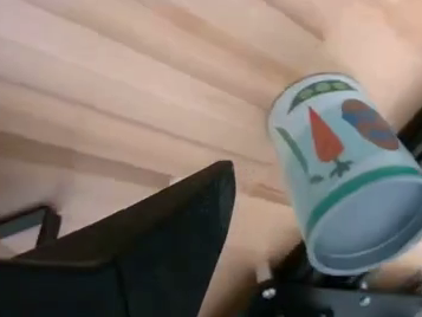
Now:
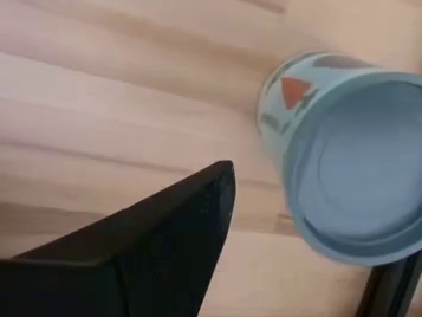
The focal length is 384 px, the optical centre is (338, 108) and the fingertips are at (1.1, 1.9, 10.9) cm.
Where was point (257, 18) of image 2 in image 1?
[299, 38]
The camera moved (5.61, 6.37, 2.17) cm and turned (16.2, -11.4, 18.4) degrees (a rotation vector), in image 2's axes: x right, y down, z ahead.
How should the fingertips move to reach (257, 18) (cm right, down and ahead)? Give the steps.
Match in image 1: (299, 38)
Lens distortion: small
Corrected for the turn = (299, 38) rotated by (-16.2, 11.4, -18.4) degrees = (372, 149)
Shift in y = 149 - 18 = 131 px
Pixels from centre = 149 - 108 = 41 px
Depth = (focal length * move down - pixels from centre * move ahead) / shift = (384 * 6.37 - 41 * 2.17) / 131 = (2446.08 - 88.97) / 131 = 2357.11 / 131 = 18.0 cm
Right of the camera = (x - centre x) * depth / focal length = (257 - 338) * 18.0 / 384 = -3.8 cm
Down from the camera = (y - centre y) * depth / focal length = (18 - 108) * 18.0 / 384 = -4.2 cm
Offset = (right, down, depth) - fingertips = (-3.8, -4.2, 18.0) - (1.1, 1.9, 10.9) = (-4.9, -6.1, 7.1) cm
Between the fingers? no
